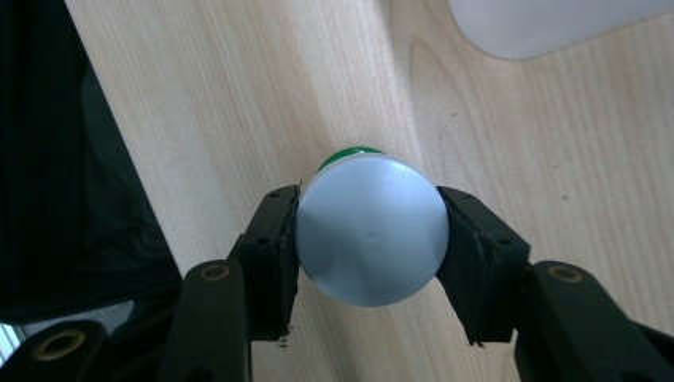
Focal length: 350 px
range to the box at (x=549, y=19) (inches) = 5.5
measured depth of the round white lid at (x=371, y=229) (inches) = 3.4
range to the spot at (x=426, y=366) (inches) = 6.5
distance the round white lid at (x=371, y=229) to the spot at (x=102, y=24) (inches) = 5.8
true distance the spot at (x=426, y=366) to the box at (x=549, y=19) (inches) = 6.4
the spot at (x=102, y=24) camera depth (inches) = 5.7
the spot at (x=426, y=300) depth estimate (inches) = 6.3
